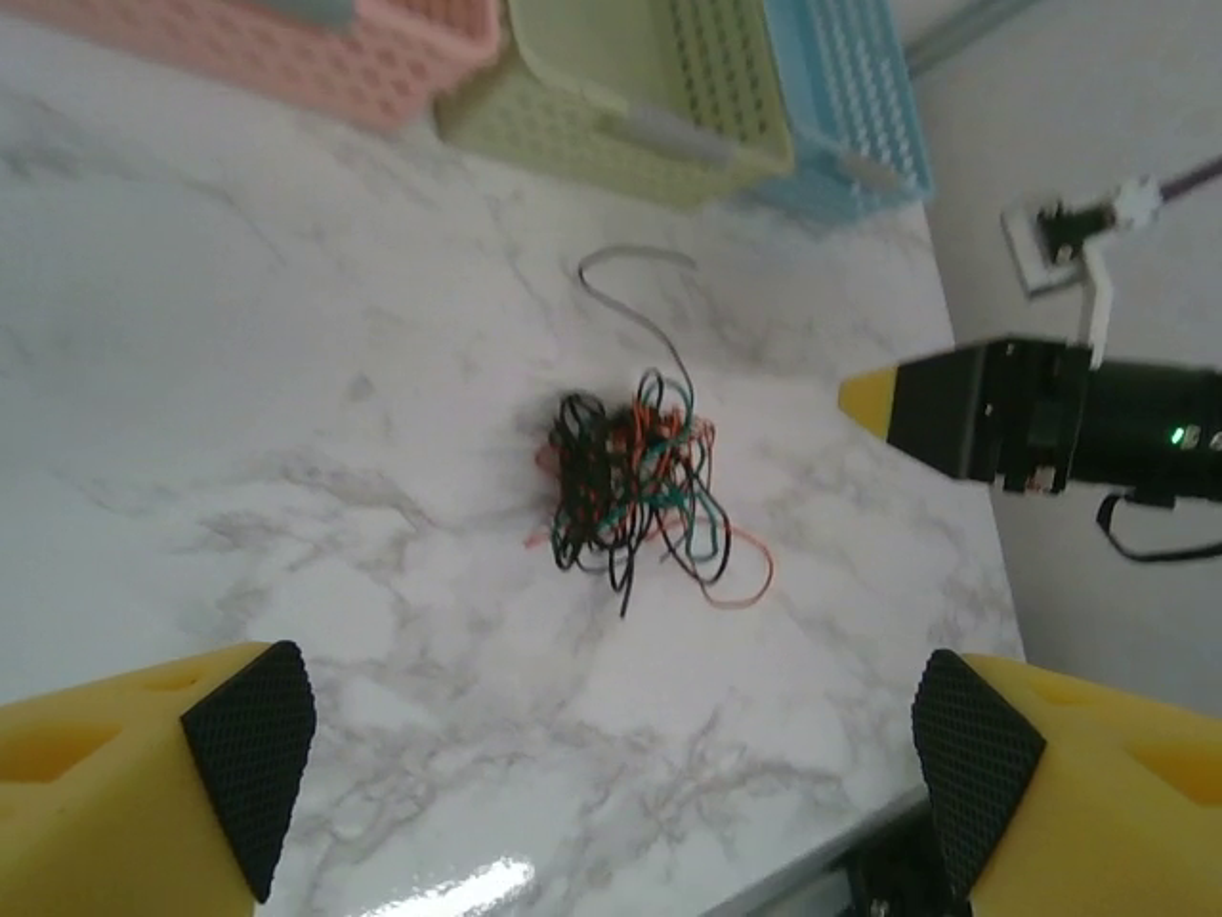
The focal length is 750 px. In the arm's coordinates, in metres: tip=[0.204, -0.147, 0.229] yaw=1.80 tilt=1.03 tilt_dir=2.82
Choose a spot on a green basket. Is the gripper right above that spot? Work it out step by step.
Green basket: at (604, 113)
Spot straight below the gripper: (191, 684)
Error right in the image: about 0.117 m
Error up in the image: about 0.265 m
Image right, in the arm's axes = (cos(yaw), sin(yaw)) = (cos(1.80), sin(1.80)) = (-0.227, 0.974)
Image up, in the arm's axes = (-sin(yaw), cos(yaw)) = (-0.974, -0.227)
Move = error right * image right + error up * image up = 0.117 * (-0.227, 0.974) + 0.265 * (-0.974, -0.227) = (-0.285, 0.054) m
New position = tip + move = (0.204, -0.147) + (-0.285, 0.054) = (-0.081, -0.093) m
Length of the move = sqrt((-0.285)^2 + 0.054^2) = 0.290 m
Lined up (within 0.02 m)? 0.290 >= 0.02, so no
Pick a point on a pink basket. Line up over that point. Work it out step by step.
Pink basket: at (405, 52)
Spot straight below the gripper: (191, 684)
Error right in the image: about 0.023 m
Error up in the image: about 0.247 m
Image right, in the arm's axes = (cos(yaw), sin(yaw)) = (cos(1.80), sin(1.80)) = (-0.227, 0.974)
Image up, in the arm's axes = (-sin(yaw), cos(yaw)) = (-0.974, -0.227)
Move = error right * image right + error up * image up = 0.023 * (-0.227, 0.974) + 0.247 * (-0.974, -0.227) = (-0.246, -0.034) m
New position = tip + move = (0.204, -0.147) + (-0.246, -0.034) = (-0.042, -0.181) m
Length of the move = sqrt((-0.246)^2 + (-0.034)^2) = 0.248 m
Lined up before moving (within 0.02 m)? 0.248 >= 0.02, so no
